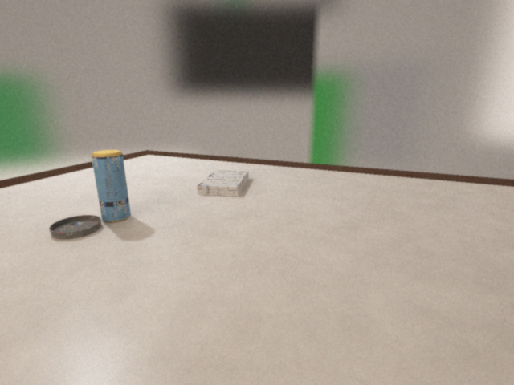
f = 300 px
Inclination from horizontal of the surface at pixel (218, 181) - 0°
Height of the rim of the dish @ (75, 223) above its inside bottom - 1.0 centimetres
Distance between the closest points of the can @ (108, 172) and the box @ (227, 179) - 17.7 centimetres
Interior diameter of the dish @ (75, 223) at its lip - 7.8 centimetres
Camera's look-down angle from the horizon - 17°
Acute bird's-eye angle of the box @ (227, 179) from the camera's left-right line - 83°
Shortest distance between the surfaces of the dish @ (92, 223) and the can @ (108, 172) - 0.6 centimetres
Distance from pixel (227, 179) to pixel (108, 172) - 31.7 centimetres
